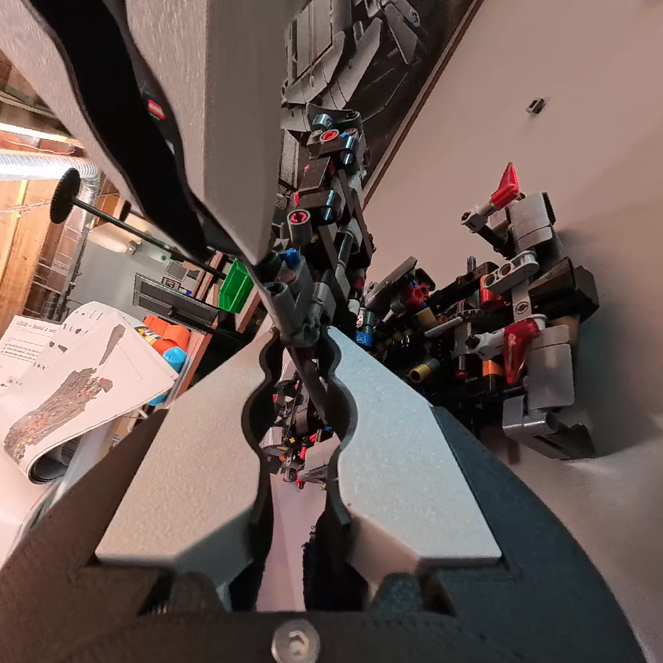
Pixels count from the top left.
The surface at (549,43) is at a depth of 303 millimeters.
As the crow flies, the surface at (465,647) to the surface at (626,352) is 148 millimeters.
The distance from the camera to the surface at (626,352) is 158 millimeters.
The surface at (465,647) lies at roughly 46 millimeters from the camera.
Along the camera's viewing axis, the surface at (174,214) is 100 millimeters out.
